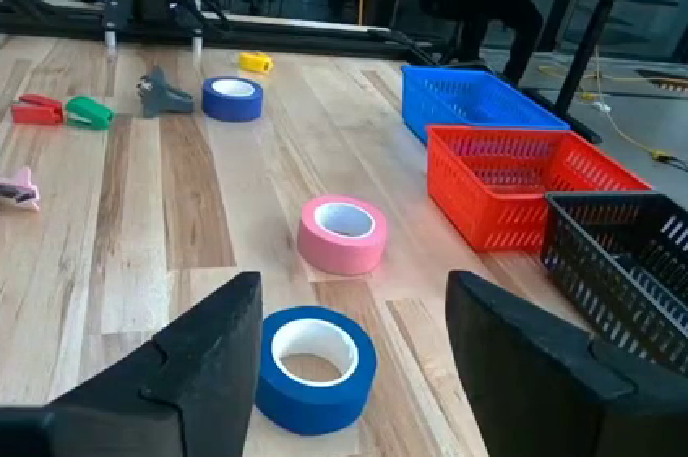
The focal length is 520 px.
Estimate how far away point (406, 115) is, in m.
0.575
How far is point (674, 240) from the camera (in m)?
0.377
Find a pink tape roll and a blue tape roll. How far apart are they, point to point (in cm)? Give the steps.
Pink tape roll: at (343, 226), depth ~ 36.9 cm
Blue tape roll: at (313, 405), depth ~ 23.8 cm
Difference across the image ~ 7.9 cm
Depth difference = 36.9 - 23.8 = 13.1 cm
Straight-line distance = sqrt(difference across the image**2 + depth difference**2) = sqrt(7.9**2 + 13.1**2) = 15.3 cm
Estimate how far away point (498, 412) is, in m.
0.082
